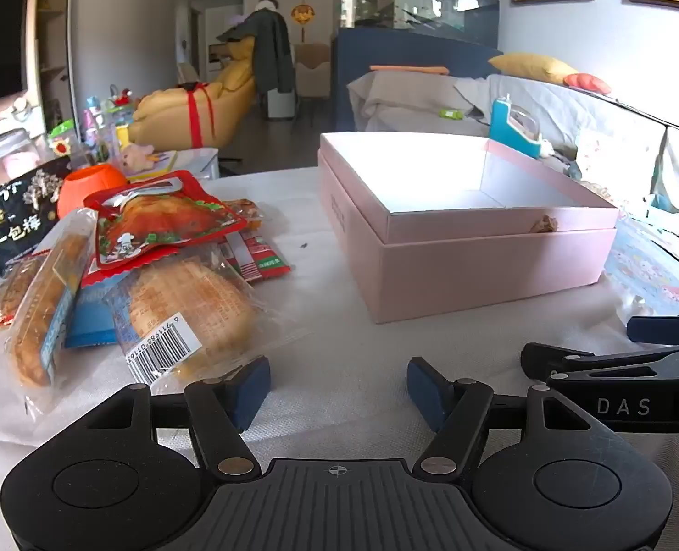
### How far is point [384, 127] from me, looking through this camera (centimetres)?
Approx. 133.8 centimetres

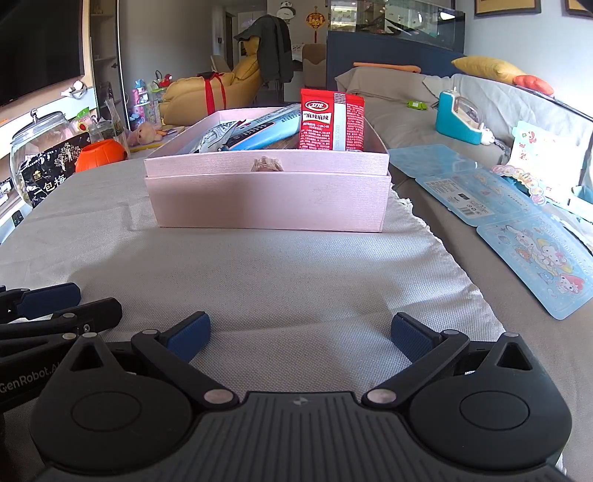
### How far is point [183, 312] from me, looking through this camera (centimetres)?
Approx. 15.6 centimetres

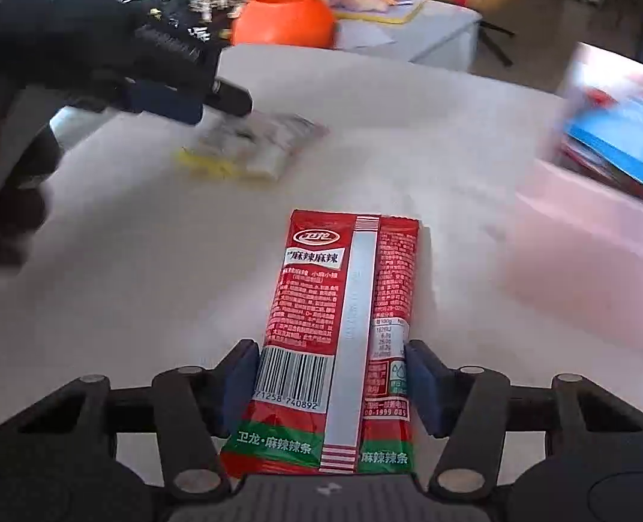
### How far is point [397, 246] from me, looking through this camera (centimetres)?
Approx. 19.3 centimetres

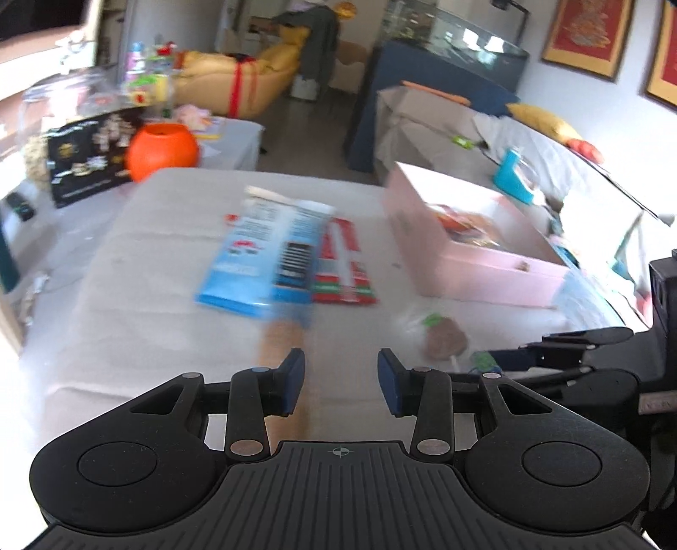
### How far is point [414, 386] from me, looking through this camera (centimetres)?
Approx. 9.7 centimetres

